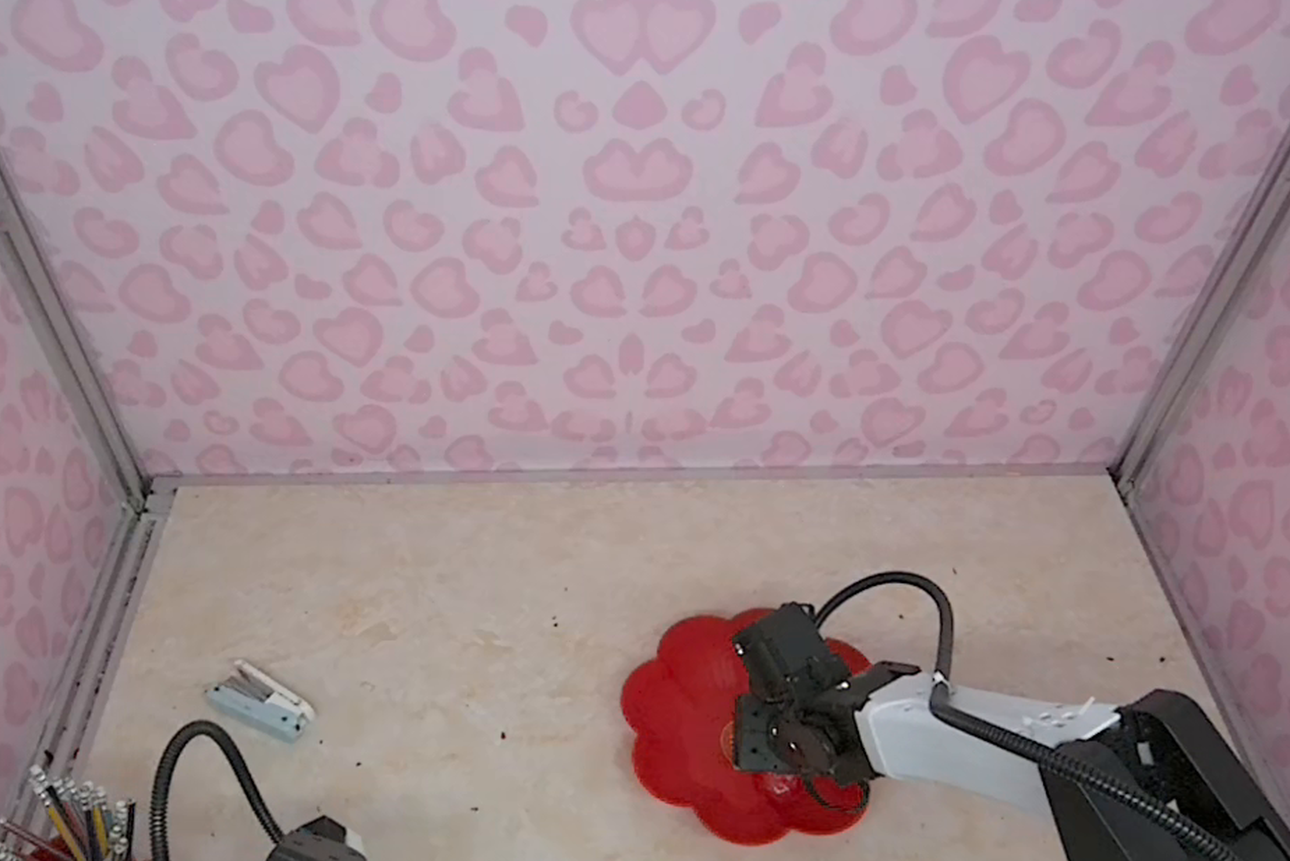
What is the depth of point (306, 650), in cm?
108.7
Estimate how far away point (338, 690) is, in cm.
105.0
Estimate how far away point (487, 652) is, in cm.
108.0
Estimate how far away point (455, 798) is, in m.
0.979
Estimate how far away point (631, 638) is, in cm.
108.6
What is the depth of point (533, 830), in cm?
95.0
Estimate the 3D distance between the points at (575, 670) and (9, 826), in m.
0.517
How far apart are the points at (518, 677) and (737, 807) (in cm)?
25.5
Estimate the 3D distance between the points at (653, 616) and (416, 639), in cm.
25.0
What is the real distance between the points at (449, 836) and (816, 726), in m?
0.386
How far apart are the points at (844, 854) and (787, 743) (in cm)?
18.0
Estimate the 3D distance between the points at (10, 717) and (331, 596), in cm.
33.1
